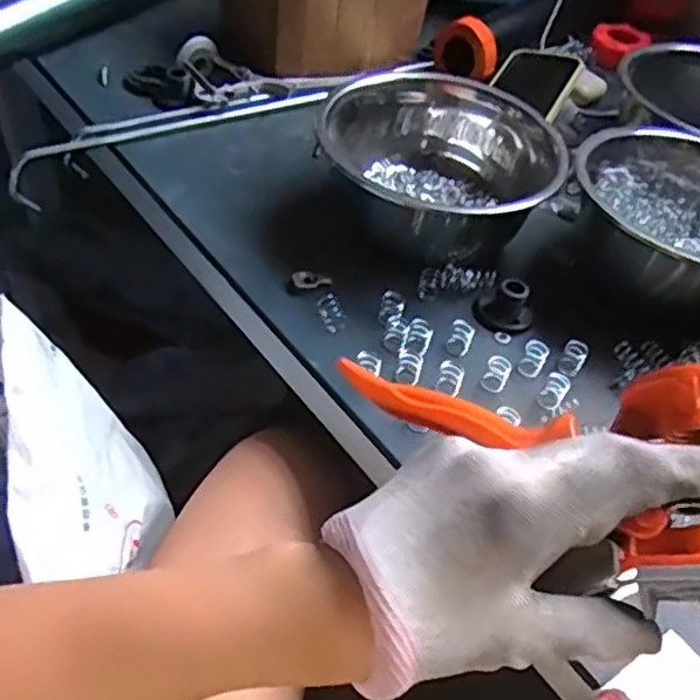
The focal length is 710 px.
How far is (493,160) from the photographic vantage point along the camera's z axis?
57.6 centimetres

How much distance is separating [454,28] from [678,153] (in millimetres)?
291

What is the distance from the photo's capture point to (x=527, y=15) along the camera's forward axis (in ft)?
2.656

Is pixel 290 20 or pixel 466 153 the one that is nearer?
pixel 466 153

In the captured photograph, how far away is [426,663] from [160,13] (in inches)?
31.46

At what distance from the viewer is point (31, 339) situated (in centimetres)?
43.2

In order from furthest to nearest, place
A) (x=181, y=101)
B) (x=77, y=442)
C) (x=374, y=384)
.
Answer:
(x=181, y=101), (x=77, y=442), (x=374, y=384)

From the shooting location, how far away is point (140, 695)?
0.812ft

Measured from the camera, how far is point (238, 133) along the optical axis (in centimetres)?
66.2

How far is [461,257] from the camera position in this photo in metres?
0.543

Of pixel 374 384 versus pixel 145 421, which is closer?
pixel 374 384

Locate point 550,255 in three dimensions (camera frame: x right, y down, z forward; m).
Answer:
(0.164, -0.076, 0.594)

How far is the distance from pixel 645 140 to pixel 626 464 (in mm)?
417

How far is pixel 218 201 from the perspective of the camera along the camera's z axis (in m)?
0.582

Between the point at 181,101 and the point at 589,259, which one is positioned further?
the point at 181,101

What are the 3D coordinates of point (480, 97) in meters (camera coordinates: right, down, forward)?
(0.100, -0.191, 0.572)

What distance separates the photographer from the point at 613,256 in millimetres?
546

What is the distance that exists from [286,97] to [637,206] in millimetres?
337

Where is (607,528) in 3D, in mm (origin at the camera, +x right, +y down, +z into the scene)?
(81, 56, 217)

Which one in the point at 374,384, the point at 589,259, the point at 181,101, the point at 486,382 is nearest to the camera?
the point at 374,384

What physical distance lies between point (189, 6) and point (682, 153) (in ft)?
1.886

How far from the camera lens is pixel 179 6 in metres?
0.841

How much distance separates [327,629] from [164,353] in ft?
2.630
